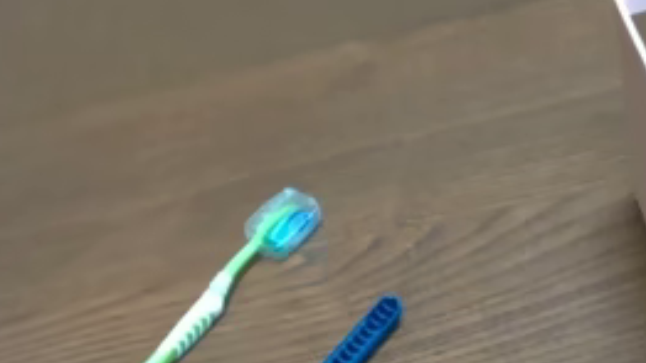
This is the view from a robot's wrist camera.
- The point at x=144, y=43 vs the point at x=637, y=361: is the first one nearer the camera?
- no
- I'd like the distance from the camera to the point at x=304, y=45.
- The distance from the camera to the point at x=304, y=45 is 611 millimetres.
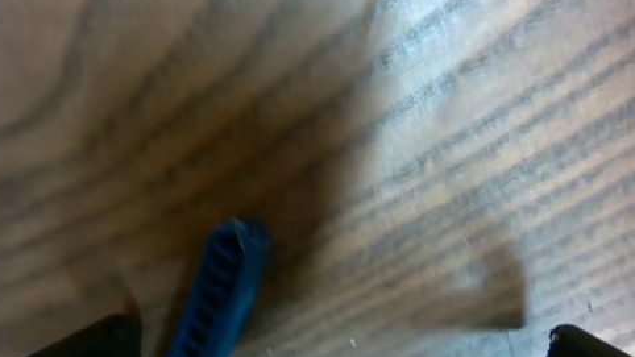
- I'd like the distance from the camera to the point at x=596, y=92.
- The distance from the camera to the point at x=596, y=92 is 89 millimetres.
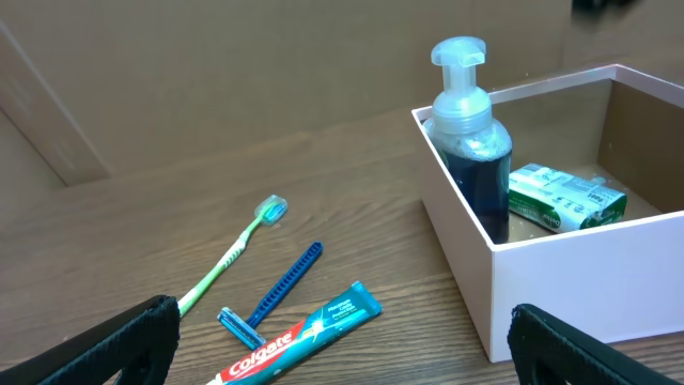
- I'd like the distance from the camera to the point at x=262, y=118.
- The distance from the camera to the point at x=262, y=118 is 582 millimetres.
